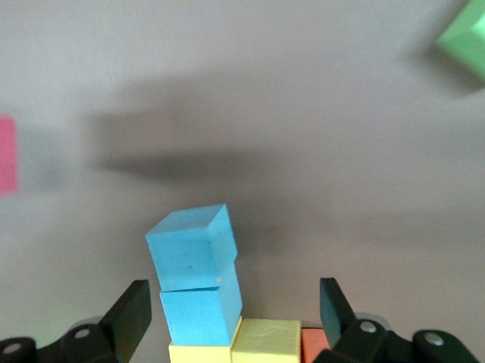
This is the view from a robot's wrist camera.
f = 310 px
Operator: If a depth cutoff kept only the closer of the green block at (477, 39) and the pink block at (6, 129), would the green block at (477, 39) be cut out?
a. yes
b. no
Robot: b
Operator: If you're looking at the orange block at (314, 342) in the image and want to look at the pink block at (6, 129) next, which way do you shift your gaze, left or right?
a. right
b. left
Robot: b
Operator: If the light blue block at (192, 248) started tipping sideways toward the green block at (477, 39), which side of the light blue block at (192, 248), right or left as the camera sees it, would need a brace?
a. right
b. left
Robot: a
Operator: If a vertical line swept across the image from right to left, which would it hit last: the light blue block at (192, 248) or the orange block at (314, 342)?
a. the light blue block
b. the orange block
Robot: a
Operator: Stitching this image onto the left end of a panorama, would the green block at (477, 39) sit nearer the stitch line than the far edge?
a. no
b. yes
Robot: b
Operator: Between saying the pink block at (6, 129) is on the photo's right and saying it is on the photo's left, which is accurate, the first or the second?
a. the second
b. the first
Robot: a
